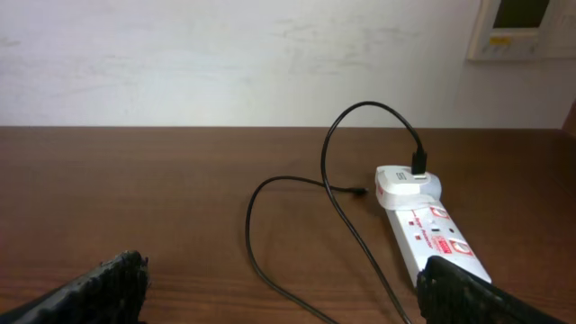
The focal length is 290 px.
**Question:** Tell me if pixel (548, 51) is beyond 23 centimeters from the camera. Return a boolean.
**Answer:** True

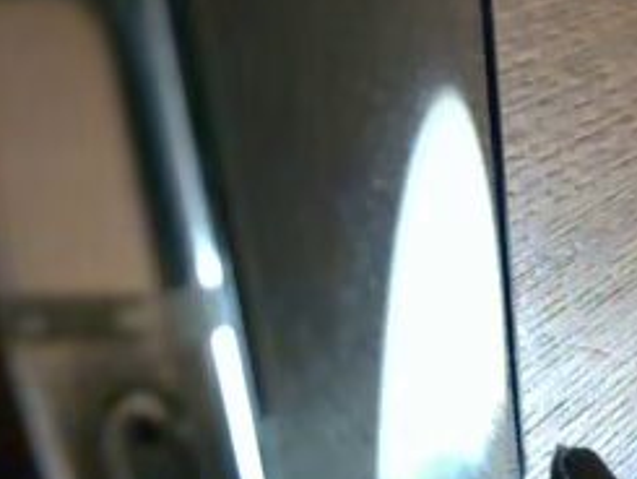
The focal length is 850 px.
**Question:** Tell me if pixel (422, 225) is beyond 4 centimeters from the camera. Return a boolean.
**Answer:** True

